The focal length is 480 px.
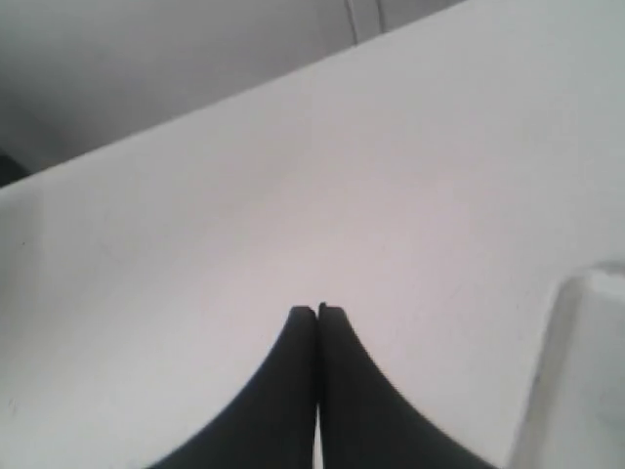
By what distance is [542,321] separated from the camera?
364 millimetres

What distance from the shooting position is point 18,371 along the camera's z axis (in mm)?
454

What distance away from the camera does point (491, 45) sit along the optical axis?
532 mm

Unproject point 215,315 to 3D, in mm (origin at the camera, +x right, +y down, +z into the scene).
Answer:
(-87, 92, 435)

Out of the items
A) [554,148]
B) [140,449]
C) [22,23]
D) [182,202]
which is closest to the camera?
[140,449]

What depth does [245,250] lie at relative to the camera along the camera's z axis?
0.464 meters

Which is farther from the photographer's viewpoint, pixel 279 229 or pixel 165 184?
pixel 165 184

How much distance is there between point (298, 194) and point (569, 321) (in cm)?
26.0

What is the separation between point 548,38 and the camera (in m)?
0.518

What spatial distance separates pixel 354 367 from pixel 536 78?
0.491 metres

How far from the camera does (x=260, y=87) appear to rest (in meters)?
0.582

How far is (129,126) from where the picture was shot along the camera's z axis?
108.6cm

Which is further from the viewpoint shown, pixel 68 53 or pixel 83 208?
pixel 68 53

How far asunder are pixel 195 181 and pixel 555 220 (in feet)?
1.164

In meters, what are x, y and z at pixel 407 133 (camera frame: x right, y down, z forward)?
(0.098, -0.082, 0.493)

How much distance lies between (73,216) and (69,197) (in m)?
0.030

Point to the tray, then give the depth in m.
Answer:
(576, 380), 0.339 m

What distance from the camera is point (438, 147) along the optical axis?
476 millimetres
